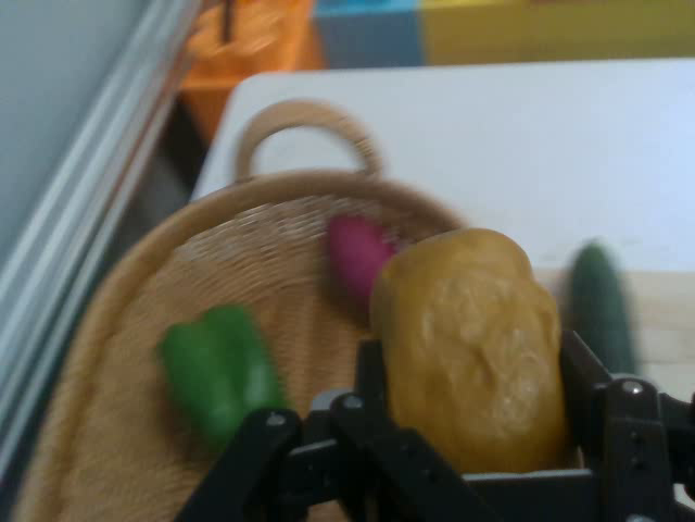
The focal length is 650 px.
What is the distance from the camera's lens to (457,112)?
56.5 centimetres

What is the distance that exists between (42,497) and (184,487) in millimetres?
79

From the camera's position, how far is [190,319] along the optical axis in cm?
46.6

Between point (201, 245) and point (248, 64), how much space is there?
1.267 ft

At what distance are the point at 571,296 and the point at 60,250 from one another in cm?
36.7

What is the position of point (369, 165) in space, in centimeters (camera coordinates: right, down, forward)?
(1.6, -6.9, 48.2)

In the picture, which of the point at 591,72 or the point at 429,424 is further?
the point at 591,72

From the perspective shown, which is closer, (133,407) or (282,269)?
(133,407)

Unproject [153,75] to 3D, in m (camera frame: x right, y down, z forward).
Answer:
(-0.185, -0.176, 0.630)

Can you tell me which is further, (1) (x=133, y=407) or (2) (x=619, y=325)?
(1) (x=133, y=407)

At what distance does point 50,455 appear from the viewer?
1.219 ft

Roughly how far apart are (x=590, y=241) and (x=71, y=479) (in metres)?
0.348

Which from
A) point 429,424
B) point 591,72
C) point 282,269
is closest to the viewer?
point 429,424

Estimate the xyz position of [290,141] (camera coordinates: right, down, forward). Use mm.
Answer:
(-51, -104, 575)

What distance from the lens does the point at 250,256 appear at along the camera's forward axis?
0.487 meters

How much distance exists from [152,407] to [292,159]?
0.238m

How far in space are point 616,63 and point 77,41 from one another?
0.477 meters

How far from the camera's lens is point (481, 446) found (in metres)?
0.144

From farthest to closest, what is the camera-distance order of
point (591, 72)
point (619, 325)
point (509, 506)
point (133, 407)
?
point (591, 72)
point (133, 407)
point (619, 325)
point (509, 506)

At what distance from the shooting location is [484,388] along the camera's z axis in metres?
0.148

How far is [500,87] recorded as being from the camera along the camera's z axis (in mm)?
575

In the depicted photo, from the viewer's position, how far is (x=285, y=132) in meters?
0.586

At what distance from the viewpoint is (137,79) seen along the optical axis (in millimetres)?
620
